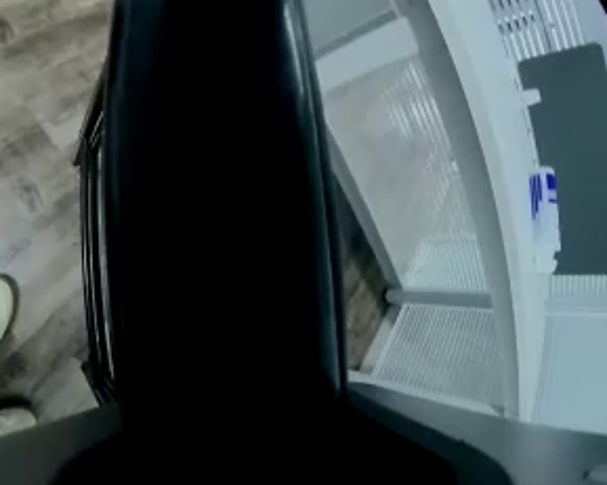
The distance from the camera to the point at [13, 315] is 518mm.
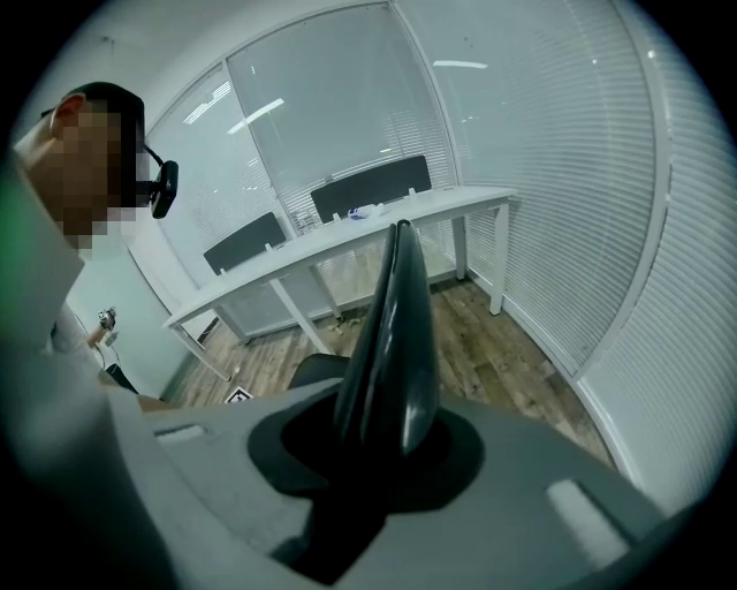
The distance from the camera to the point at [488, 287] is 1139mm.
